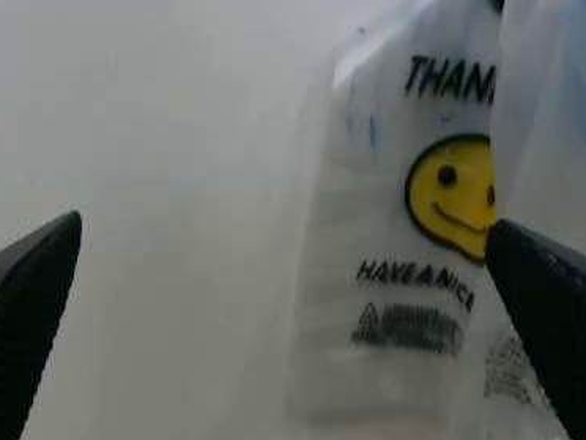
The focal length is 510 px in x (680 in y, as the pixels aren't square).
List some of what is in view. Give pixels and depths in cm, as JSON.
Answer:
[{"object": "yellow smiley", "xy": [449, 188], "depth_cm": 51.7}]

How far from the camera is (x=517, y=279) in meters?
0.12

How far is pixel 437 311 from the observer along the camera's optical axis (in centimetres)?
54.3

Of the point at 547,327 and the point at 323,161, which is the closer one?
the point at 547,327

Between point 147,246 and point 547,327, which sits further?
point 147,246

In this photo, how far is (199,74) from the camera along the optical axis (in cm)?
46.0

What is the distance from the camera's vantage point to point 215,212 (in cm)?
48.8

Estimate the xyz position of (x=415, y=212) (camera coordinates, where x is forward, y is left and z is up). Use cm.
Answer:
(51.6, -11.8, 0.5)

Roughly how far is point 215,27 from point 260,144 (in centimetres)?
8.9

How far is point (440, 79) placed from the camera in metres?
0.49

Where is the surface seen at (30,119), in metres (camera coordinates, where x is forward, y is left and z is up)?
(0.443, 0.238, 0.069)

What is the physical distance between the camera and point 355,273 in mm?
512

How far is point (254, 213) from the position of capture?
1.624 feet

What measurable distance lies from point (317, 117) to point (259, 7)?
92mm

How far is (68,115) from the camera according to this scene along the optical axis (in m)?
0.45

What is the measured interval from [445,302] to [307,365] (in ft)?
0.49

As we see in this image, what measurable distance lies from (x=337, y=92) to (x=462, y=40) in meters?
0.12
